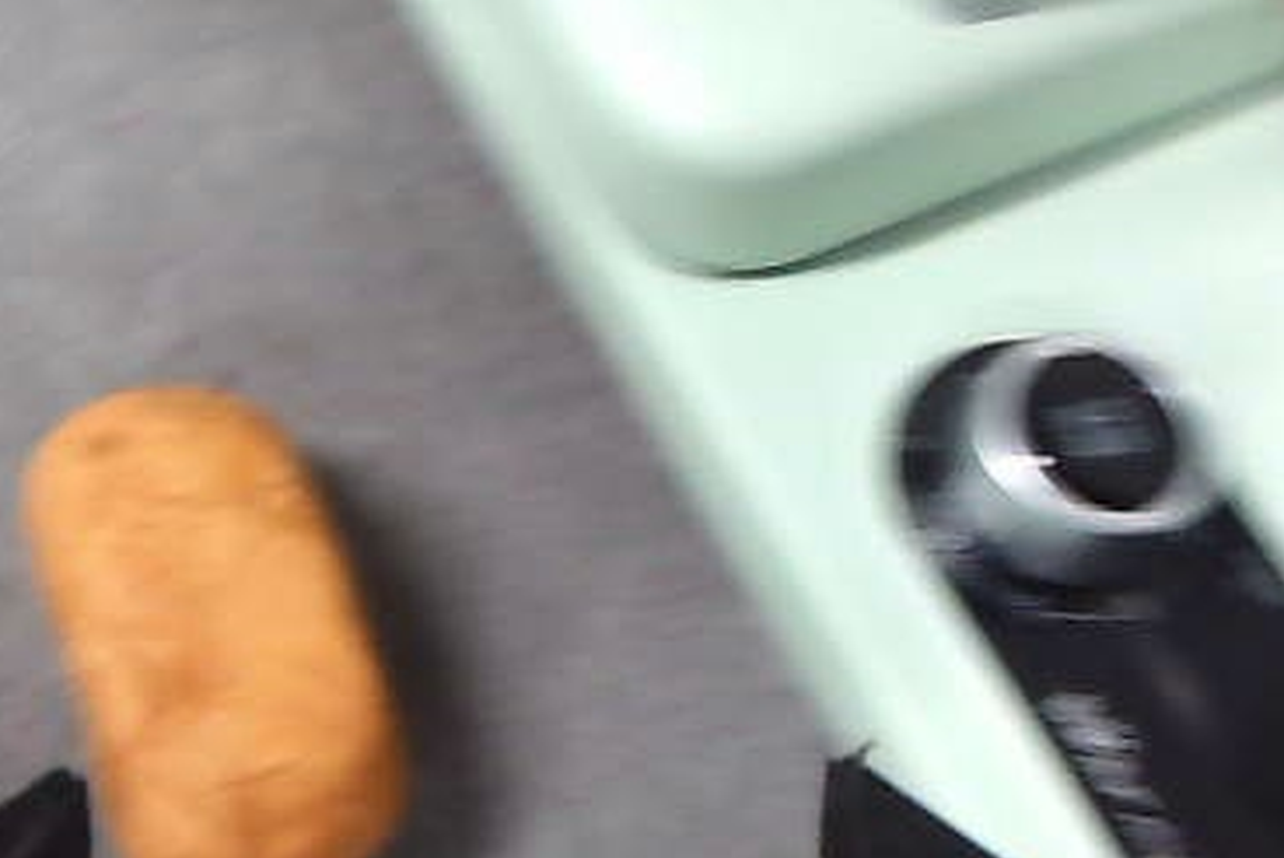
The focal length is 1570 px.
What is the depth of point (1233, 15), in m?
0.253
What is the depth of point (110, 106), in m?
0.343
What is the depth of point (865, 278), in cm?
26.0
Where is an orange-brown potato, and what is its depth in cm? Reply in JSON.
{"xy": [208, 646], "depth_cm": 24.0}
